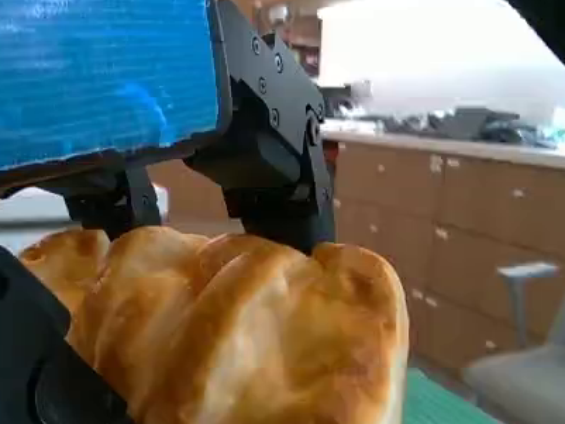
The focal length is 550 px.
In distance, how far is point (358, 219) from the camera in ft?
8.430

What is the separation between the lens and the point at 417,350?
88.27 inches

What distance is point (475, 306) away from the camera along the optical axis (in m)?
2.029

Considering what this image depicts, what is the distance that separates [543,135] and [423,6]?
0.905 meters

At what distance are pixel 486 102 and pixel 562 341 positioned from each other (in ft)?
4.205

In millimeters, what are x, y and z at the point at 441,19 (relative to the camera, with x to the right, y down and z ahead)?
(700, -858, 2596)

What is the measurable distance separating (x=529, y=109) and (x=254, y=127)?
7.761ft

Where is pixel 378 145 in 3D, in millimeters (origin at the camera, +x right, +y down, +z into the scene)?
(407, -284, 2478)

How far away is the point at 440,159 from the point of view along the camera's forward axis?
2186mm

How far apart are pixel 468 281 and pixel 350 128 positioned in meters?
1.082

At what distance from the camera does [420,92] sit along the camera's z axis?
106.34 inches

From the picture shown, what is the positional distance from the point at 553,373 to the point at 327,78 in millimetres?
2383

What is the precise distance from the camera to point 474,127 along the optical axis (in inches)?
90.66

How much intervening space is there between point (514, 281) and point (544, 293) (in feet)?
1.803

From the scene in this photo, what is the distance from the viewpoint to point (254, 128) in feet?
0.418

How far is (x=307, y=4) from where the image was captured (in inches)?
124.30

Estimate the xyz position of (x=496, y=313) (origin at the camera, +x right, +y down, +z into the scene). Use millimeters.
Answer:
(721, 347, 1959)

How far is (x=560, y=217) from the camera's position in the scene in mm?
1790
